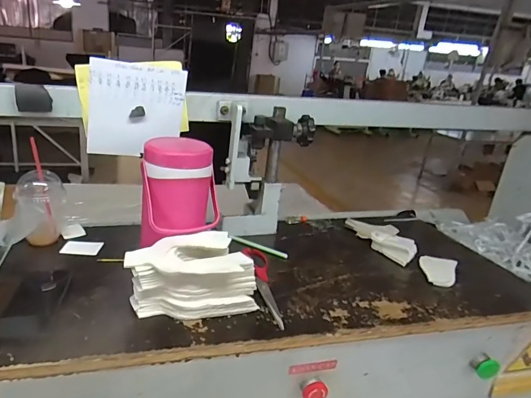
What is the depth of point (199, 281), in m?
0.572
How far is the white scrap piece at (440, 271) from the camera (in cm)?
74.5
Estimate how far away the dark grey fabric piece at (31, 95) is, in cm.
73.2
